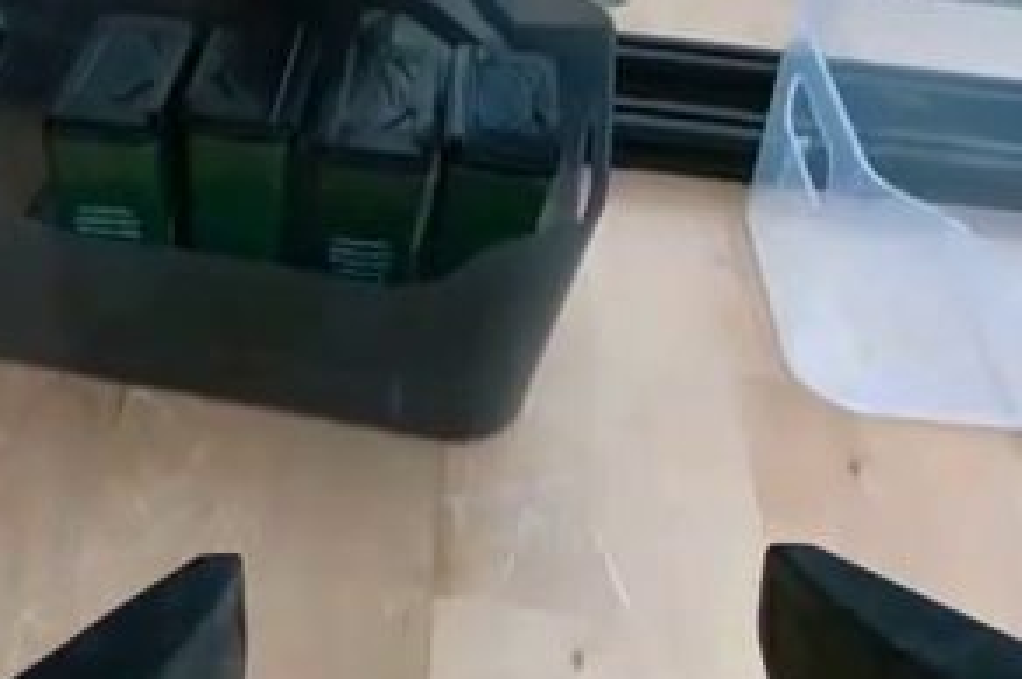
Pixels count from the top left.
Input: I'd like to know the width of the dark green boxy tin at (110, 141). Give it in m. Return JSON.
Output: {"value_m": 0.031}
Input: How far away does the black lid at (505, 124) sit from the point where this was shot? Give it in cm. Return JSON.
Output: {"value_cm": 29.8}
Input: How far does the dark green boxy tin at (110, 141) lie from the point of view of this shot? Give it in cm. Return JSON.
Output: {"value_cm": 28.5}
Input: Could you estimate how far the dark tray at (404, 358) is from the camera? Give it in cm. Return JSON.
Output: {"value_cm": 30.9}
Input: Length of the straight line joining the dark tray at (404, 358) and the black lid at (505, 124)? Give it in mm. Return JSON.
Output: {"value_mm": 68}
